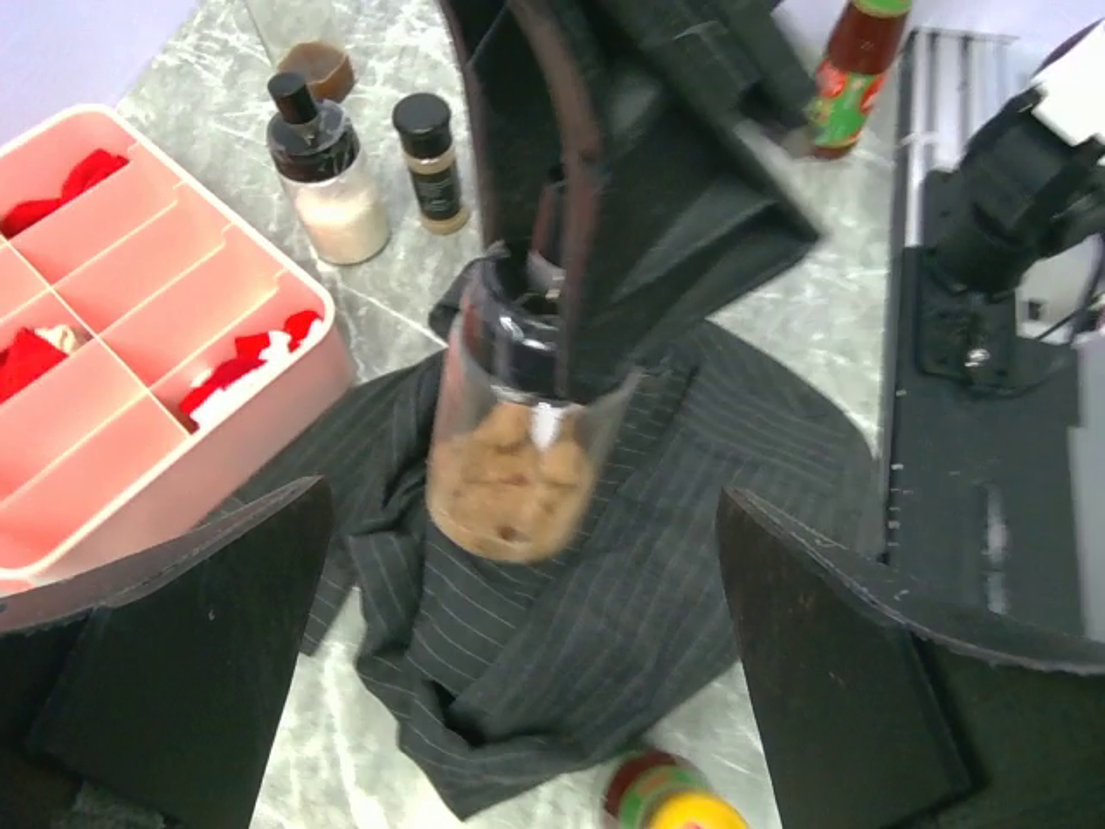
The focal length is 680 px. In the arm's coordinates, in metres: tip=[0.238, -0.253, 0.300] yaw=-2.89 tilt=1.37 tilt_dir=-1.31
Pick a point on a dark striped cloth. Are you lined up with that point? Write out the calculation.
Dark striped cloth: at (520, 674)
Spot straight below the gripper: (557, 659)
Error right in the picture ~ -0.019 m
Error up in the picture ~ -0.009 m
Picture right, in the arm's axes = (cos(yaw), sin(yaw)) = (cos(-2.89), sin(-2.89)) = (-0.969, -0.249)
Picture up, in the arm's axes = (-sin(yaw), cos(yaw)) = (0.249, -0.969)
Move = error right * picture right + error up * picture up = -0.019 * (-0.969, -0.249) + (-0.009) * (0.249, -0.969) = (0.016, 0.013) m
Target = tip + move = (0.238, -0.253) + (0.016, 0.013) = (0.254, -0.240) m
Length of the move = sqrt(0.016**2 + 0.013**2) = 0.021 m
Lined up (within 0.02 m)? 0.021 >= 0.02, so no
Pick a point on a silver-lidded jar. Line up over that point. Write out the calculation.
Silver-lidded jar: at (520, 453)
Spot straight below the gripper: (557, 659)
Error right in the picture ~ -0.007 m
Error up in the picture ~ 0.038 m
Picture right, in the arm's axes = (cos(yaw), sin(yaw)) = (cos(-2.89), sin(-2.89)) = (-0.969, -0.249)
Picture up, in the arm's axes = (-sin(yaw), cos(yaw)) = (0.249, -0.969)
Move = error right * picture right + error up * picture up = -0.007 * (-0.969, -0.249) + 0.038 * (0.249, -0.969) = (0.016, -0.035) m
Target = tip + move = (0.238, -0.253) + (0.016, -0.035) = (0.254, -0.288) m
Length of the move = sqrt(0.016**2 + (-0.035)**2) = 0.038 m
Lined up to begin with (within 0.02 m)? 0.038 >= 0.02, so no
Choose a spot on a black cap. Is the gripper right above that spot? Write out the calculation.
Black cap: at (420, 116)
Spot straight below the gripper: (557, 659)
Error right in the picture ~ -0.096 m
Error up in the picture ~ 0.345 m
Picture right, in the arm's axes = (cos(yaw), sin(yaw)) = (cos(-2.89), sin(-2.89)) = (-0.969, -0.249)
Picture up, in the arm's axes = (-sin(yaw), cos(yaw)) = (0.249, -0.969)
Move = error right * picture right + error up * picture up = -0.096 * (-0.969, -0.249) + 0.345 * (0.249, -0.969) = (0.179, -0.310) m
Target = tip + move = (0.238, -0.253) + (0.179, -0.310) = (0.417, -0.563) m
Length of the move = sqrt(0.179**2 + (-0.310)**2) = 0.358 m
Lined up (within 0.02 m)? 0.358 >= 0.02, so no
